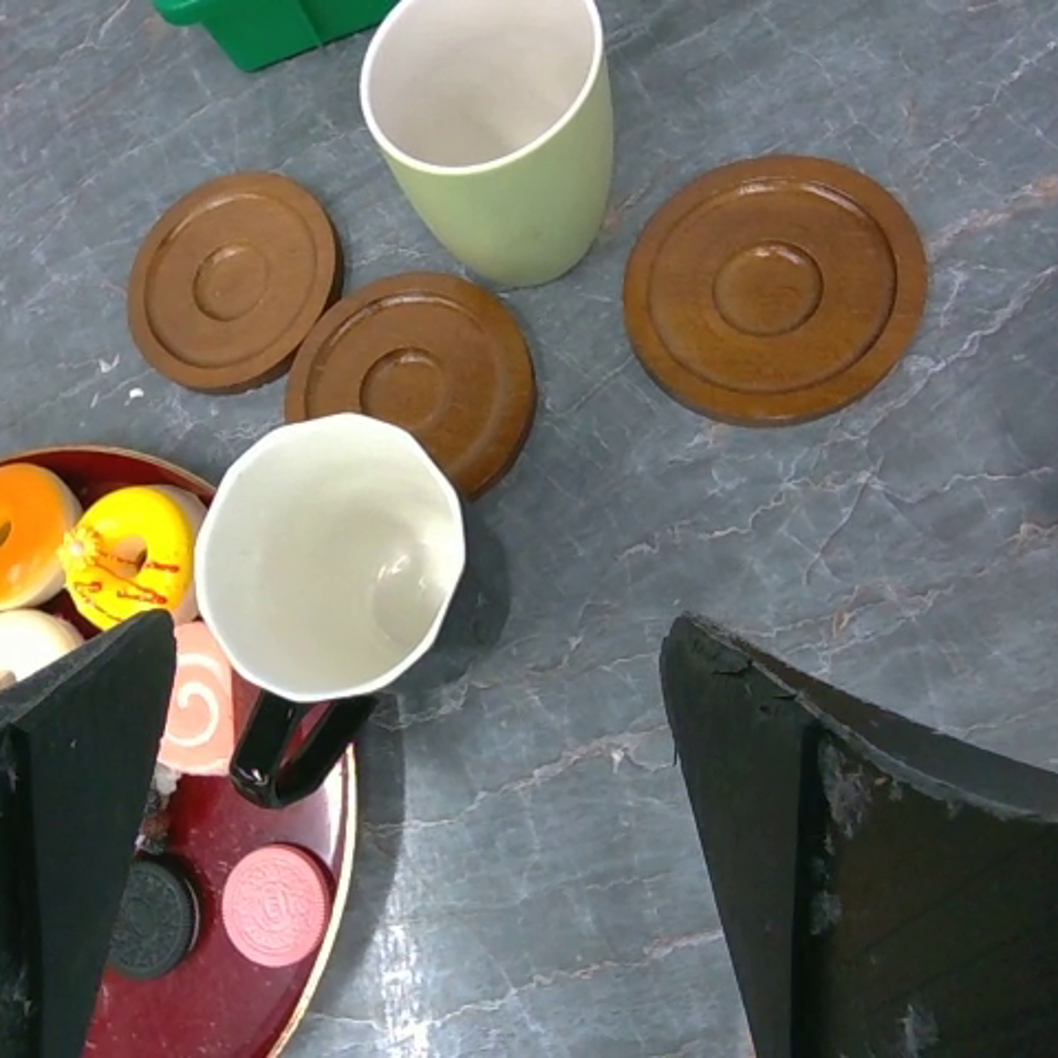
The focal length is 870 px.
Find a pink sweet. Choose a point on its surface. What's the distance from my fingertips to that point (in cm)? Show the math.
Where the fingertips would meet: pixel (413, 634), depth ≈ 14.9 cm
Pink sweet: pixel (276, 904), depth ≈ 33.5 cm
Ahead = object depth − fingertip depth = 33.5 − 14.9 = 18.6 cm
Right of the fingertips ≈ -5.6 cm
Down from the fingertips ≈ 12.8 cm
Straight-line distance = √(ahead² + right² + down²) = √(18.6² + (-5.6)² + 12.8²) = 23.3 cm
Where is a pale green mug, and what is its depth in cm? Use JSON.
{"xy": [486, 93], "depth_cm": 33.8}
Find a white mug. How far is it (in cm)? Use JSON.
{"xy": [329, 545], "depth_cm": 31.3}
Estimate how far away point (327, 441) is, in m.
0.262
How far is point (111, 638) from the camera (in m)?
0.130
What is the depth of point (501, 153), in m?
0.368
